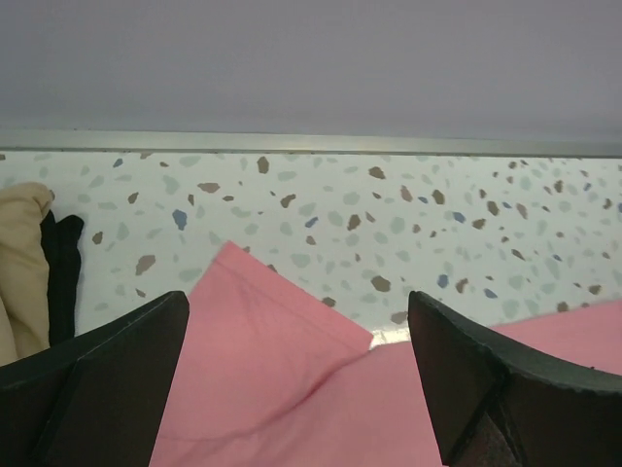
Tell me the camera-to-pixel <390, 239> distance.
Approx. 407 millimetres
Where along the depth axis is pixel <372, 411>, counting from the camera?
Approx. 346 millimetres
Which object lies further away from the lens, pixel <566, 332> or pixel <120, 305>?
Pixel <566, 332>
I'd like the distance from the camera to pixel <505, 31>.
Approx. 335 millimetres
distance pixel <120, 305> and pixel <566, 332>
Approx. 459 millimetres
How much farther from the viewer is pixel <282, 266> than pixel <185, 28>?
Approx. 77 millimetres
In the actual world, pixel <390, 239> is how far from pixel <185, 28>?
Approx. 271 millimetres
